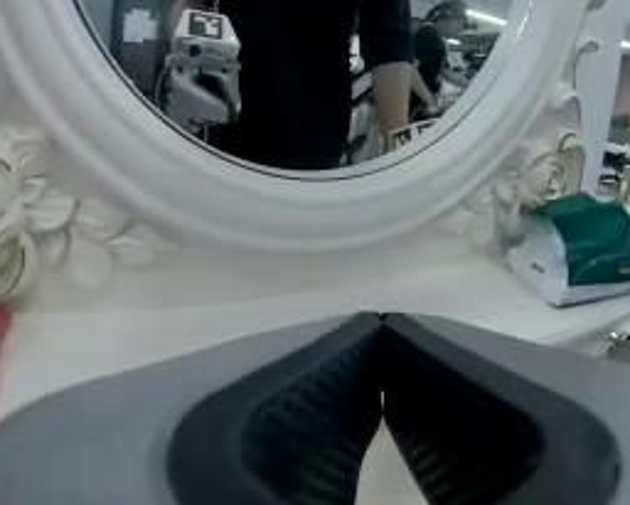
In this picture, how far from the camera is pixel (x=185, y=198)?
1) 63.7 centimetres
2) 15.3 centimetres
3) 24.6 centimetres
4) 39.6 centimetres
3
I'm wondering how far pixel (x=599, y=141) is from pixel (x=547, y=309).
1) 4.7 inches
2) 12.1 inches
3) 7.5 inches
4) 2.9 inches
2
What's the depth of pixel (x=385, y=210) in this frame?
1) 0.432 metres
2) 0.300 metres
2
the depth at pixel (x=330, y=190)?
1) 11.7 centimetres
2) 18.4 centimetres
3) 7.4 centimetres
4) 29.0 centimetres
4
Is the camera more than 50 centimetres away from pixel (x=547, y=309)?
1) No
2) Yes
1
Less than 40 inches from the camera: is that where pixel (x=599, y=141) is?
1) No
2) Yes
2
